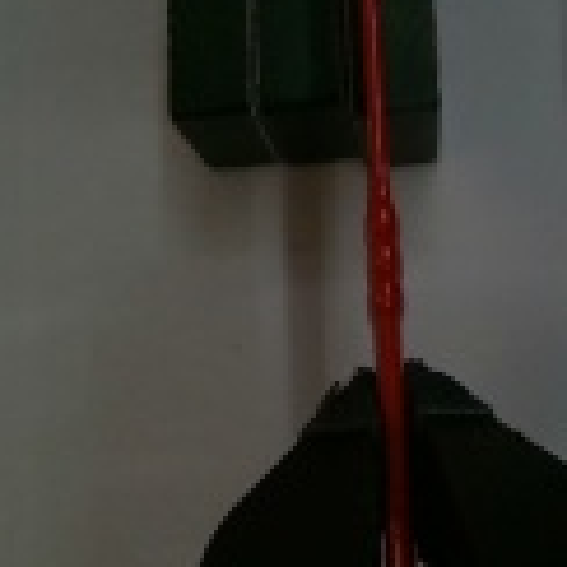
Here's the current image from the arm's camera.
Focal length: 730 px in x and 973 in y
(1) How far would I have to move to get from the point located at (309, 39) to the spot at (178, 39) in a straight line?
Solution: About 1.3 inches
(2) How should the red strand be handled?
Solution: Hold it gently and avoid pulling hard or bending it sharply.
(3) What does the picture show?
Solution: A thin red cable-like strand with a thicker section runs between dark gripper fingers and a dark green block, over a pale surface.
(4) Which of the spot at (392, 364) or the spot at (53, 164) is the shorter distance from the camera?
Solution: The spot at (392, 364)
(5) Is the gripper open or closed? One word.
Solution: Closed
(6) Is it the case that the spot at (123, 164) lies farther from the camera than the point located at (309, 39)? Write 1 for yes and 0 for no.
Solution: 1
